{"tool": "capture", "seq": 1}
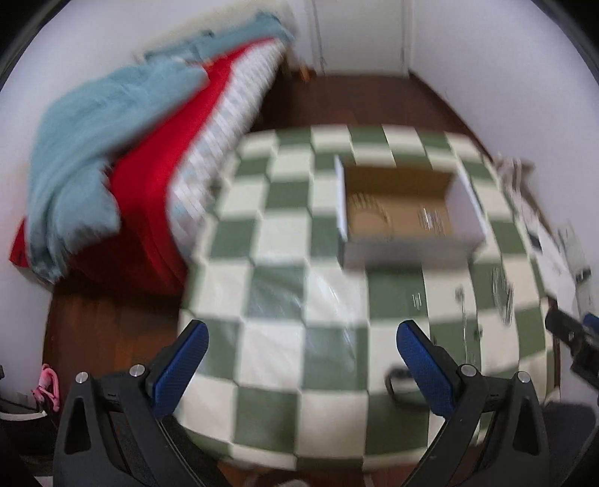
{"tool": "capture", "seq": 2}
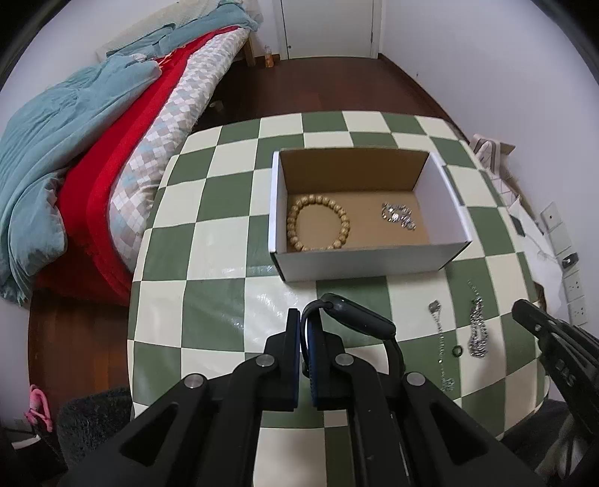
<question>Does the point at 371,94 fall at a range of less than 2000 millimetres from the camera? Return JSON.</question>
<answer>{"estimate": true}</answer>
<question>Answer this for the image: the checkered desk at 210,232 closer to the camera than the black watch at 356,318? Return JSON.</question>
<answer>{"estimate": false}</answer>
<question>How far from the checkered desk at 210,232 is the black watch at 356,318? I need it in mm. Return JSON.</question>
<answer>{"estimate_mm": 231}</answer>
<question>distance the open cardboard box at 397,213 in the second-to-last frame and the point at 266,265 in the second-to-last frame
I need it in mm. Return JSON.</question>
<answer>{"estimate_mm": 204}</answer>
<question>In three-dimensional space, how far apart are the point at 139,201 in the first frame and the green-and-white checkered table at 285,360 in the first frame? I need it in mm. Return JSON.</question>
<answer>{"estimate_mm": 388}</answer>
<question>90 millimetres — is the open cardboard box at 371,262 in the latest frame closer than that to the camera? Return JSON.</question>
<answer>{"estimate": false}</answer>
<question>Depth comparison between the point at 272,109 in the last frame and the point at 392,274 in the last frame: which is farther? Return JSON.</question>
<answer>{"estimate": "point at 272,109 in the last frame"}</answer>
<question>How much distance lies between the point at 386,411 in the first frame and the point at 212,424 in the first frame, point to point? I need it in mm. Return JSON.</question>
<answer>{"estimate_mm": 206}</answer>
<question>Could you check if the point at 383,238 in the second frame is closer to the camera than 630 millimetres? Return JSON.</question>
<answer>{"estimate": true}</answer>
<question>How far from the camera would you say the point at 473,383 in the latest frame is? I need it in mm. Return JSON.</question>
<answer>{"estimate_mm": 173}</answer>
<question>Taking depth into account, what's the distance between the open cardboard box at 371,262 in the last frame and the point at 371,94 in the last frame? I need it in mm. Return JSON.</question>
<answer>{"estimate_mm": 1495}</answer>
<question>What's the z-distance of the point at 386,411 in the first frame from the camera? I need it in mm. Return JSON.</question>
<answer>{"estimate_mm": 198}</answer>
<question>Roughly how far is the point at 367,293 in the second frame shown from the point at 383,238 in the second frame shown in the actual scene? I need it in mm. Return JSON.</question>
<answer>{"estimate_mm": 69}</answer>
